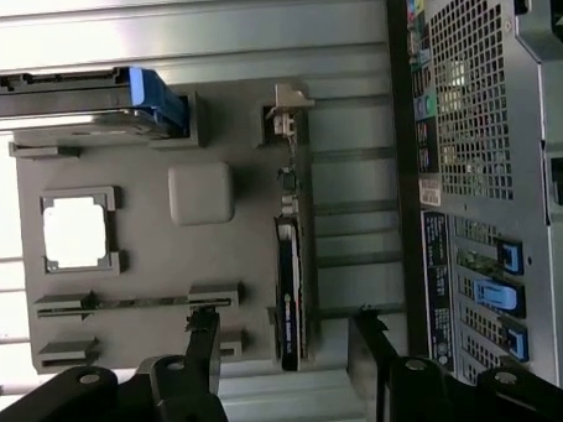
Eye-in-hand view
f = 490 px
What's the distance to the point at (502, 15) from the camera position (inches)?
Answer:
8.8 inches
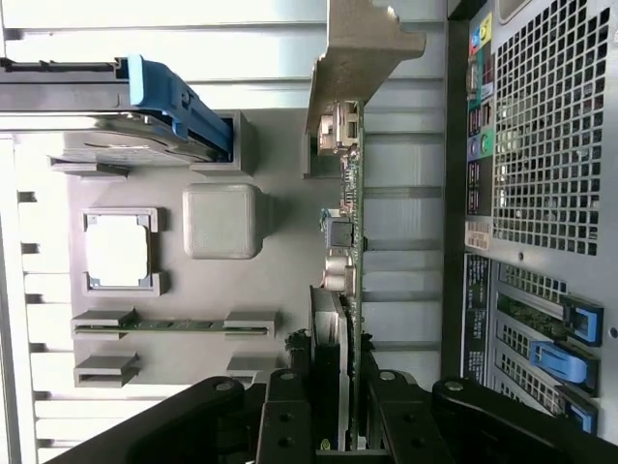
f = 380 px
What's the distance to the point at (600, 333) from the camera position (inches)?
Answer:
5.6 inches
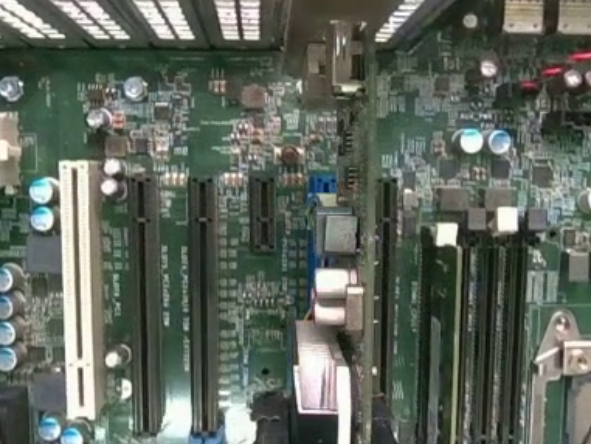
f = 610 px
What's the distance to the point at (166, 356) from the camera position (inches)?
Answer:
8.4 inches
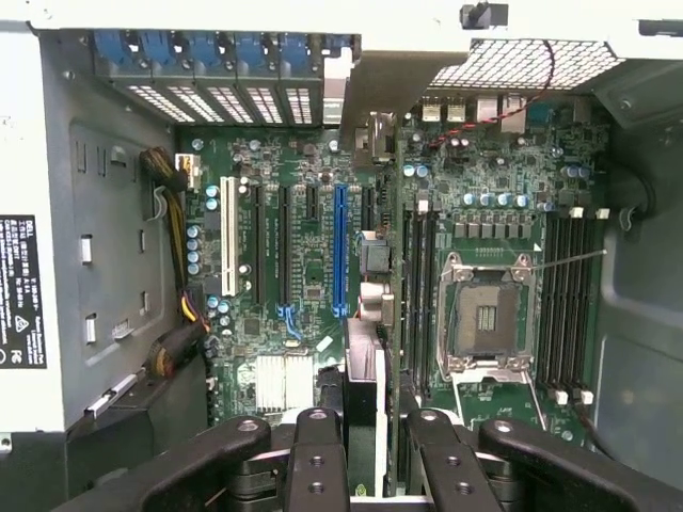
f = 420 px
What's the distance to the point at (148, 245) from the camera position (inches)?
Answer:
10.5 inches
